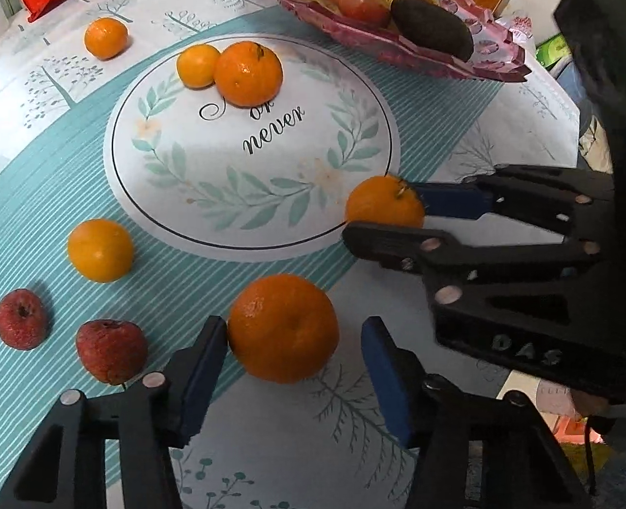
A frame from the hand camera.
The spot at <178, 102> sits 0.169 m from the camera.
From the lens, the spot at <386, 82> is about 0.213 m away.
As the crow flies, the spot at <178, 35> to the spot at <386, 82> is 0.188 m.
As for the spot at <339, 417> and the spot at <306, 145>, the farther away is the spot at <306, 145>.
From the viewpoint of this photo, the spot at <321, 325> is 0.112 m away.
